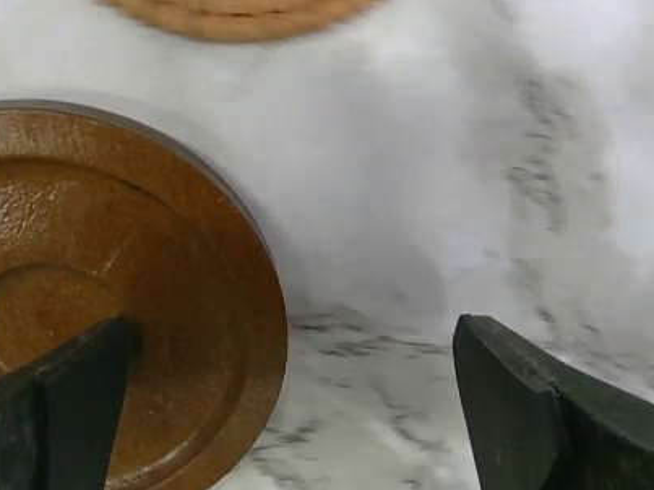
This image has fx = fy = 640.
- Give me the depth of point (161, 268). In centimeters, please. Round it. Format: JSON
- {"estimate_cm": 14}
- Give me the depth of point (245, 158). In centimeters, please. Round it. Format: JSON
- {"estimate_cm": 15}
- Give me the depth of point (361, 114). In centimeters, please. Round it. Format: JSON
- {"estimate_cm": 15}
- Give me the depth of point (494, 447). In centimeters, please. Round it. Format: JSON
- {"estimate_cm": 12}
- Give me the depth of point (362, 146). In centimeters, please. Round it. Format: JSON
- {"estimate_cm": 15}
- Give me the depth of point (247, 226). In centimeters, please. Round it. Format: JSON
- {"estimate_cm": 14}
